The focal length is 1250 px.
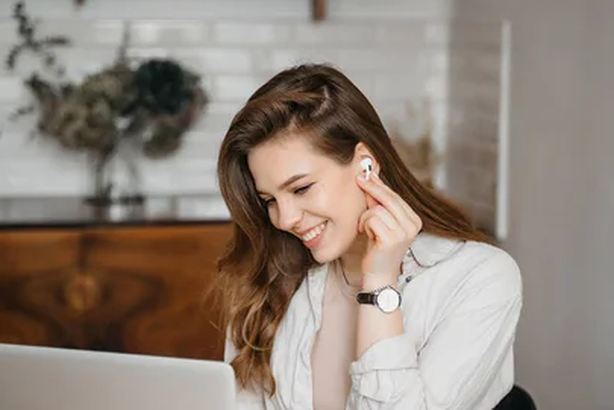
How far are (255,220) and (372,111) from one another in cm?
31

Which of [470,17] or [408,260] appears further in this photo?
[470,17]

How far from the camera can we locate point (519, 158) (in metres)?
4.06

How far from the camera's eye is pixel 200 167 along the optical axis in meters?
4.75

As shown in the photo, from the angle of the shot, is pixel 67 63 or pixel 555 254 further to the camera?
pixel 67 63

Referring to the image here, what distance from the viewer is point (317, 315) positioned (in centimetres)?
229

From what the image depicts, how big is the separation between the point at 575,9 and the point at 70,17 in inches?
77.3

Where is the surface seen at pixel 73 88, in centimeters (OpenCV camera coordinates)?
(-84, -42, 453)

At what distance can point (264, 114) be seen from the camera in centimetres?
213

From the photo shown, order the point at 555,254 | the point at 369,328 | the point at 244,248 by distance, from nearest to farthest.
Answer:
the point at 369,328
the point at 244,248
the point at 555,254

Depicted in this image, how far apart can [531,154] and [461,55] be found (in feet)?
2.78

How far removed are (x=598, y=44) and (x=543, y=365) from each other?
1.01m

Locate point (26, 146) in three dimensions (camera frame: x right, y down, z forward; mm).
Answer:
(-1038, -216, 4639)

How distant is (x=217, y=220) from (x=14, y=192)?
0.96 meters

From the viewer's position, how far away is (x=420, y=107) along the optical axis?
485 centimetres

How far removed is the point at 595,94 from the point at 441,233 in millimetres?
1332

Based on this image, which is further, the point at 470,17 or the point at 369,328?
the point at 470,17

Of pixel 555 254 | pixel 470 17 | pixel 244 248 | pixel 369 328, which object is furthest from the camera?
pixel 470 17

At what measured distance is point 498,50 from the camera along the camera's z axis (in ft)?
13.8

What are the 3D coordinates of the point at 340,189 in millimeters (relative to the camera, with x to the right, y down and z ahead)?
(57, -27, 2137)

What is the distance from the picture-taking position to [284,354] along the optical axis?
2262 millimetres

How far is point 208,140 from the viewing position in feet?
15.5

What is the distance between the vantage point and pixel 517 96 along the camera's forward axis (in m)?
4.06
